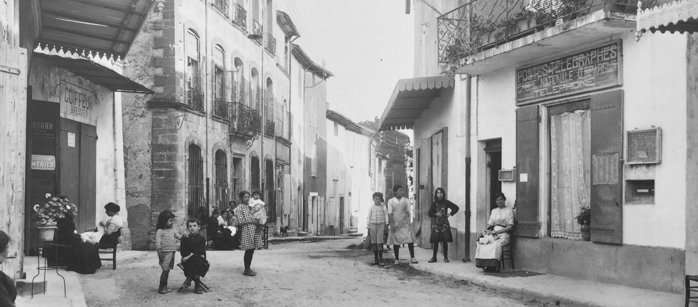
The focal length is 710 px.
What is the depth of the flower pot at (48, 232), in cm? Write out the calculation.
Edge pixels: (37, 228), (56, 228)
Real span ~ 29.4 cm
Span in pixels = 56 - 37 = 19 px
Distance from the camera = focal length * real span / span in pixels = 710 * 29.4 / 19 = 1098.6 cm
